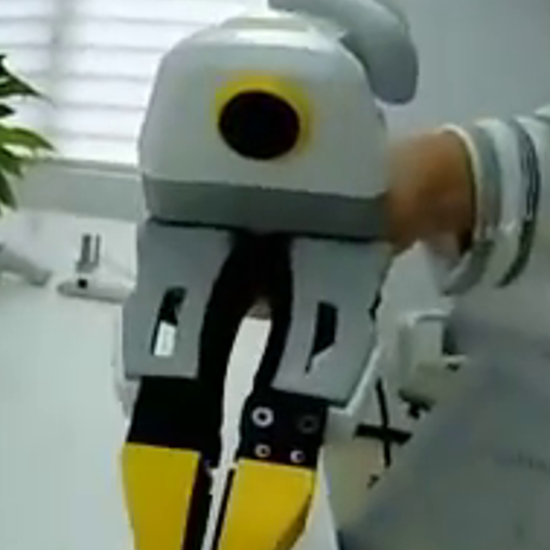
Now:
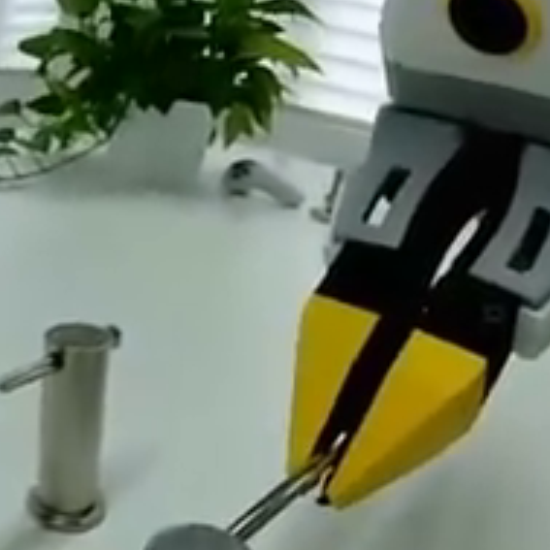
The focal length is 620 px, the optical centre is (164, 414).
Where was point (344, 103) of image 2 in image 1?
[102, 148]
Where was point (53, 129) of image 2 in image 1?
out of view
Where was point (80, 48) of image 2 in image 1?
out of view
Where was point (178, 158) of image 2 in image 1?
out of view
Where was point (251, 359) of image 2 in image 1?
out of view
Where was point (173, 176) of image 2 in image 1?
out of view
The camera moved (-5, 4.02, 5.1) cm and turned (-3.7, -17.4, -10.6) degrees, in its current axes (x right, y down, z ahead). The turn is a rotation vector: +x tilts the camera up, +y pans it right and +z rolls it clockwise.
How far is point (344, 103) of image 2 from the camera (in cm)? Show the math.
In image 1: (102, 148)
Lens distortion: too large to triangulate
Depth: about 215.3 cm
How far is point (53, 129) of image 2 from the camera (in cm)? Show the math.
In image 1: out of view, so can't triangulate
Depth: about 71.9 cm
